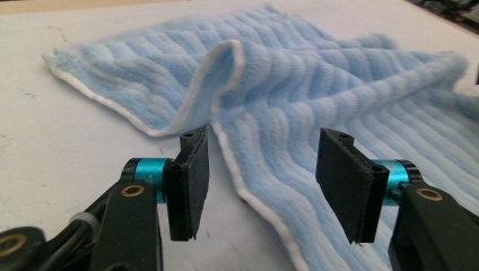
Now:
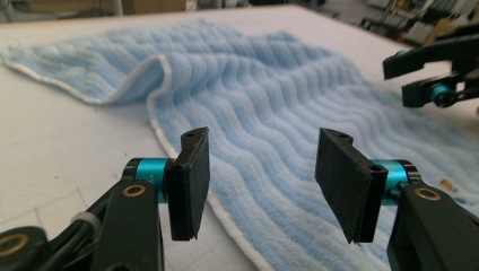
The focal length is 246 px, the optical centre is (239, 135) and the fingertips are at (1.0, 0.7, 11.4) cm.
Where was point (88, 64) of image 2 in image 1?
[152, 83]
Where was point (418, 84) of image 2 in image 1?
out of view
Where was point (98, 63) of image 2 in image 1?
[164, 82]
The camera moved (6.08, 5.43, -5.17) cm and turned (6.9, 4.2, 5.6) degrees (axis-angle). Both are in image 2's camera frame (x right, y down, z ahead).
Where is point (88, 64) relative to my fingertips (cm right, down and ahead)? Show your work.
Match in image 1: (152, 83)
Lens distortion: small
Without the rotation = (152, 83) rotated by (-6.9, -4.2, -5.6) degrees = (129, 122)
Parallax in y = 122 - 64 = 58 px
Pixels from centre = 122 - 135 = -13 px
Depth = (focal length * move down - pixels from centre * move ahead) / parallax = (246 * 5.43 - (-13) * (-5.17)) / 58 = (1335.78 - 67.21) / 58 = 1268.57 / 58 = 21.9 cm
Right of the camera ≈ -13.6 cm
Down from the camera ≈ -6.4 cm
Offset = (right, down, depth) - fingertips = (-13.6, -6.4, 21.9) - (1.0, 0.7, 11.4) = (-14.6, -7.1, 10.5) cm
Between the fingers? no
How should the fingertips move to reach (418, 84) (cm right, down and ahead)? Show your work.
Match in image 1: out of view, so can't triangulate
Estimated depth ≈ 21.7 cm
Right of the camera ≈ 16.0 cm
Down from the camera ≈ -4.6 cm
Offset = (right, down, depth) - fingertips = (16.0, -4.6, 21.7) - (1.0, 0.7, 11.4) = (15.0, -5.3, 10.3) cm
Between the fingers? no
